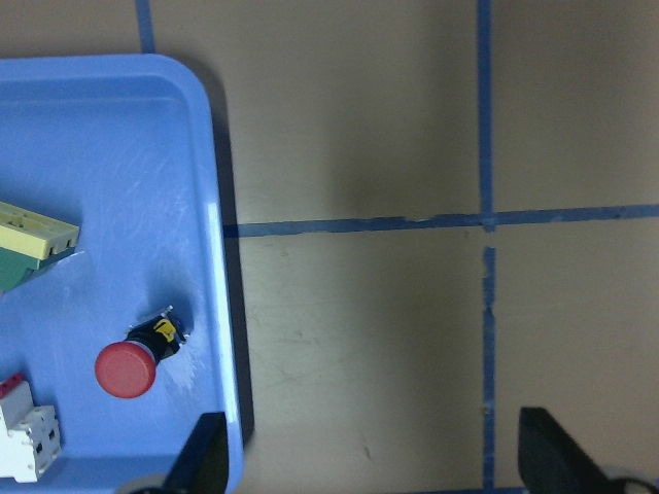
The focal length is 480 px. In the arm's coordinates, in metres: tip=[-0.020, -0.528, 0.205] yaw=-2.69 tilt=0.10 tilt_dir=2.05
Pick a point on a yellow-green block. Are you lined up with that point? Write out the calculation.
Yellow-green block: at (31, 234)
Going straight down, the gripper lands at: (347, 266)
Offset right in the picture ≈ -0.212 m
Offset up in the picture ≈ 0.037 m
Picture right, in the arm's axes = (cos(yaw), sin(yaw)) = (cos(-2.69), sin(-2.69)) = (-0.900, -0.436)
Picture up, in the arm's axes = (-sin(yaw), cos(yaw)) = (0.436, -0.900)
Move = offset right × picture right + offset up × picture up = -0.212 × (-0.900, -0.436) + 0.037 × (0.436, -0.900) = (0.207, 0.059) m
Goal = tip + move = (-0.020, -0.528) + (0.207, 0.059) = (0.187, -0.469) m
Distance to move = √(0.207² + 0.059²) = 0.215 m
Lined up (within 0.02 m)? 0.215 ≥ 0.02, so no
